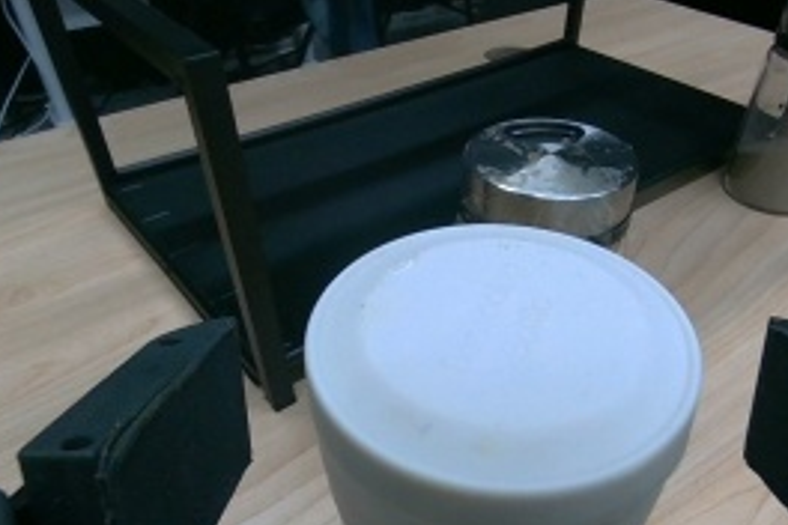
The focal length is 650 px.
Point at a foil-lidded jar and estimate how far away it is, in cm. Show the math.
Position in the image: (553, 168)
Endpoints: (465, 161), (632, 192)
Size in pixels = sqrt((632 - 465)^2 + (192 - 161)^2) = 170 px
Actual size ≈ 5.4 cm
Depth = focal length * actual size / size in pixels = 650 * 5.4 / 170 = 20.6 cm
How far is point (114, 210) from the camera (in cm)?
38.9
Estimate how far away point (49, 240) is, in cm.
37.3
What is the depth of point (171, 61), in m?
0.19
